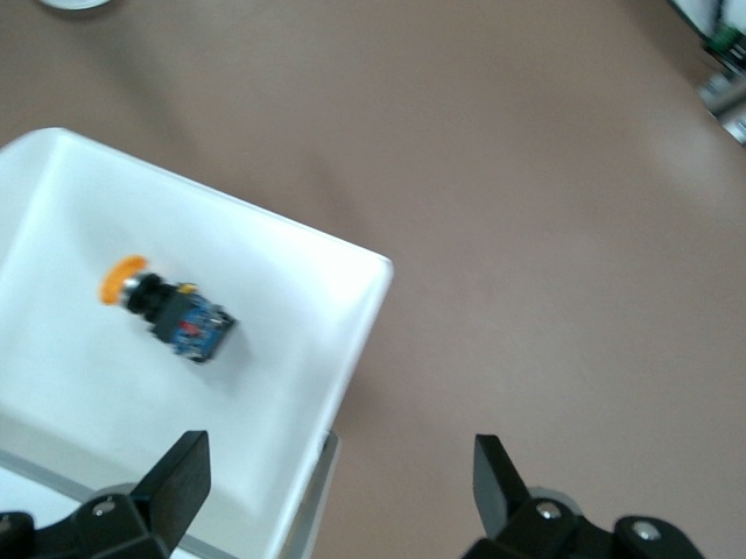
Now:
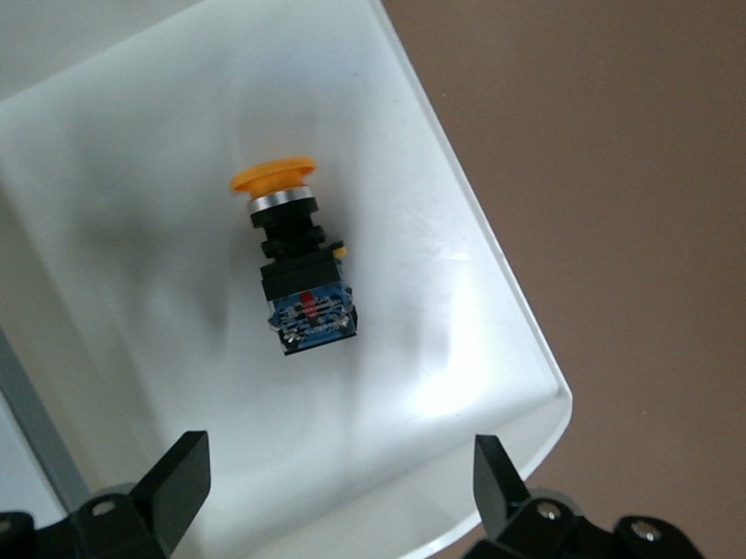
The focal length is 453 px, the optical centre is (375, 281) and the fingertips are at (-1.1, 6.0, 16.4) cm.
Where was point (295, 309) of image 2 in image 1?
[183, 336]
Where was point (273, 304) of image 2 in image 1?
[170, 343]
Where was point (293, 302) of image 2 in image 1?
[180, 333]
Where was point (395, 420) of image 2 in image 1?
[307, 355]
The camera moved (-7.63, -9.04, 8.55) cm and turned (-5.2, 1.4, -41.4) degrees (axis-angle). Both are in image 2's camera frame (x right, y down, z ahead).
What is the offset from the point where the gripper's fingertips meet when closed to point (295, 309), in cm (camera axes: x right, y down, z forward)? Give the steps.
In image 1: (183, 336)
Lens distortion: small
Without the rotation = (183, 336) rotated by (5.2, -1.4, 41.4) degrees = (195, 152)
Disparity in y = 152 - 309 = -157 px
Pixels from centre = 152 - 281 = -129 px
Depth = (focal length * move down - pixels from centre * move ahead) / disparity = (453 * (-9.04) - (-129) * 8.55) / (-157) = (-4095.12 - (-1102.95)) / (-157) = -2992.17 / (-157) = 19.1 cm
Right of the camera = (x - centre x) * depth / focal length = (295 - 375) * 19.1 / 453 = -3.4 cm
Down from the camera = (y - centre y) * depth / focal length = (309 - 281) * 19.1 / 453 = 1.2 cm
From the fingertips = (right, down, depth) - fingertips = (-3.4, 1.2, 19.1) - (-1.1, 6.0, 16.4) = (-2.3, -4.8, 2.7) cm
Would the fingertips close on that exact spot? no
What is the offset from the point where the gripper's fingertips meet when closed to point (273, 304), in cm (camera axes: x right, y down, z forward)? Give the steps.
In image 1: (170, 343)
Lens distortion: small
Without the rotation = (170, 343) rotated by (5.2, -1.4, 41.4) degrees = (181, 148)
Disparity in y = 148 - 304 = -156 px
Pixels from centre = 148 - 281 = -133 px
Depth = (focal length * move down - pixels from centre * move ahead) / disparity = (453 * (-9.04) - (-133) * 8.55) / (-156) = (-4095.12 - (-1137.15)) / (-156) = -2957.97 / (-156) = 19.0 cm
Right of the camera = (x - centre x) * depth / focal length = (273 - 375) * 19.0 / 453 = -4.3 cm
Down from the camera = (y - centre y) * depth / focal length = (304 - 281) * 19.0 / 453 = 1.0 cm
From the fingertips = (right, down, depth) - fingertips = (-4.3, 1.0, 19.0) - (-1.1, 6.0, 16.4) = (-3.2, -5.0, 2.6) cm
Would the fingertips close on that exact spot? no
